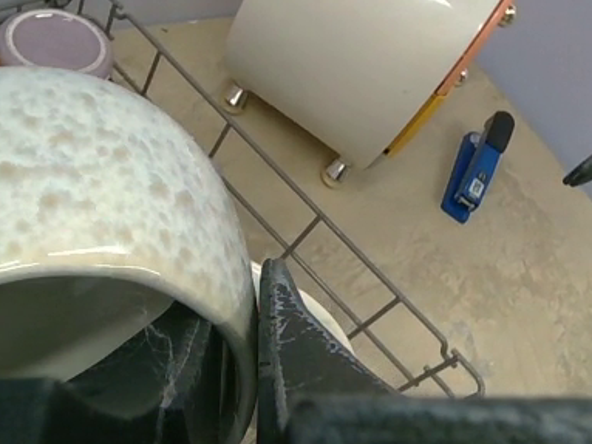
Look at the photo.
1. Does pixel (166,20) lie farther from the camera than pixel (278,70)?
Yes.
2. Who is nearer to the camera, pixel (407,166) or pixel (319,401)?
pixel (319,401)
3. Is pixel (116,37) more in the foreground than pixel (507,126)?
Yes.
